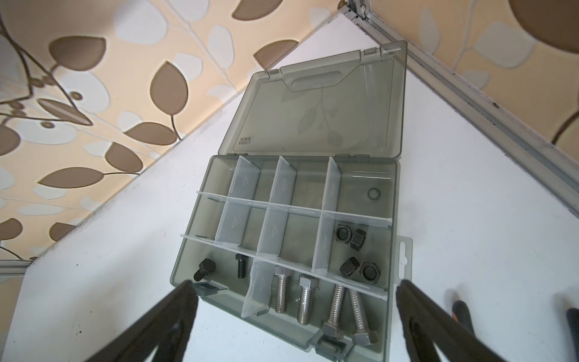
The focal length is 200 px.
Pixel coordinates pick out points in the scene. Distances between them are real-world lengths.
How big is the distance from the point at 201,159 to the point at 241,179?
179 millimetres

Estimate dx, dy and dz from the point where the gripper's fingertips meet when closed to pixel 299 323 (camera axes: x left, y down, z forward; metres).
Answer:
(-0.004, 0.111, 0.143)

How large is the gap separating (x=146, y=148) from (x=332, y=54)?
1.576 feet

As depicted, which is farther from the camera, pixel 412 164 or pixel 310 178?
pixel 310 178

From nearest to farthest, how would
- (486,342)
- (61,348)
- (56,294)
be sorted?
(486,342), (61,348), (56,294)

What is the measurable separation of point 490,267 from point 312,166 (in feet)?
0.710

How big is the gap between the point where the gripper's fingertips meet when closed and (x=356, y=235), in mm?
162

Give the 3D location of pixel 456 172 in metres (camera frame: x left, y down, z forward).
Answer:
(-0.186, -0.004, 0.236)

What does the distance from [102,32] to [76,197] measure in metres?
0.417

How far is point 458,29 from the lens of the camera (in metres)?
0.281

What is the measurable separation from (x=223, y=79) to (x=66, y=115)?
302mm

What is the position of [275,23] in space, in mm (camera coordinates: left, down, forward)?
(42, -293, 416)

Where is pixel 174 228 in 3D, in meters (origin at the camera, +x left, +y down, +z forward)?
(0.242, 0.097, 0.404)

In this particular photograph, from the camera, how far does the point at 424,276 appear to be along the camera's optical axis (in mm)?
216

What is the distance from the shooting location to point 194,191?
0.415 metres

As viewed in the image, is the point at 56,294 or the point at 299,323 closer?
the point at 299,323

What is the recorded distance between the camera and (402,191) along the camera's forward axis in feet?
0.831

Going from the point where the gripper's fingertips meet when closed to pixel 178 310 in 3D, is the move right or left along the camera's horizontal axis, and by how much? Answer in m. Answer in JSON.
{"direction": "left", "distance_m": 0.046}

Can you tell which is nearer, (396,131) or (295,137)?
(396,131)

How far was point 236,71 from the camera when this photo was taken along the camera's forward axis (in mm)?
455

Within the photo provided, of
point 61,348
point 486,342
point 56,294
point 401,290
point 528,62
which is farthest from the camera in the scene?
point 56,294

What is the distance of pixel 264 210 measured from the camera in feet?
1.063

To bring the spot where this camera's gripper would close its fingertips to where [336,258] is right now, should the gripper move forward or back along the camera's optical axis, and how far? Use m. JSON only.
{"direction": "forward", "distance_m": 0.161}

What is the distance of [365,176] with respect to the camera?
27.5 centimetres

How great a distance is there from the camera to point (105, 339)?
38.0cm

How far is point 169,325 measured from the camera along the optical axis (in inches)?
2.97

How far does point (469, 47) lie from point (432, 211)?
22.6 centimetres
